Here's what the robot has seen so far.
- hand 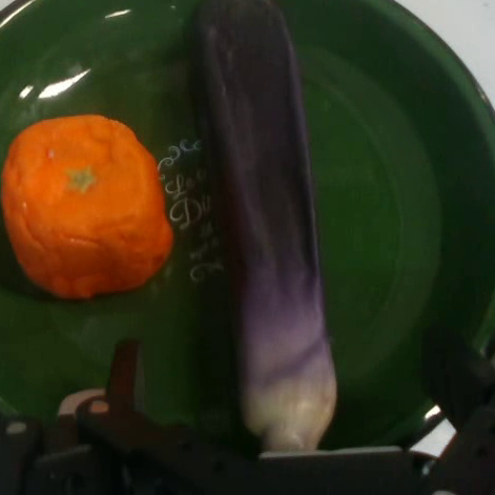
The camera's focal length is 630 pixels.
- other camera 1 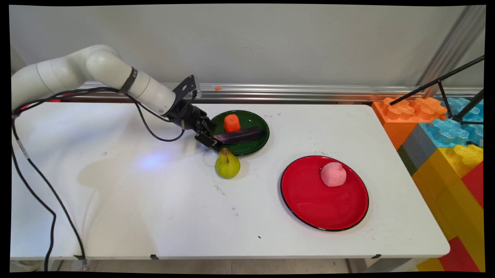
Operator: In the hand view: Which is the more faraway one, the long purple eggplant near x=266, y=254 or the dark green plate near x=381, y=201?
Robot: dark green plate
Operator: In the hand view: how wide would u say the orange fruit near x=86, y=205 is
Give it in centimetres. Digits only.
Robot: 5.5
